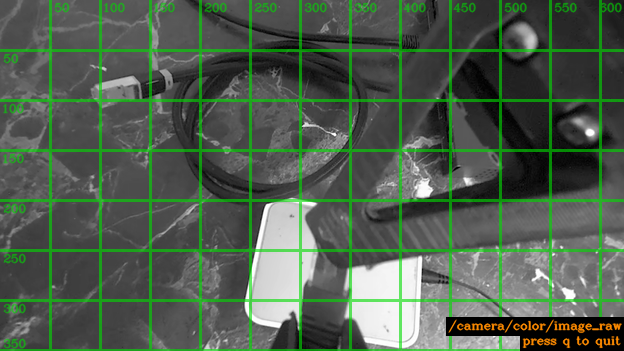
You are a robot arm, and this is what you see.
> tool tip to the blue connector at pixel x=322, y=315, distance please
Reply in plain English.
I'd put it at 1.1 cm.
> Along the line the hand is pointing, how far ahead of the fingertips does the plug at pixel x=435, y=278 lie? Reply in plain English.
Approx. 8.6 cm.
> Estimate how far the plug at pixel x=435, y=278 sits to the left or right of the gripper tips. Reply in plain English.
Best guess: 7.8 cm to the right.
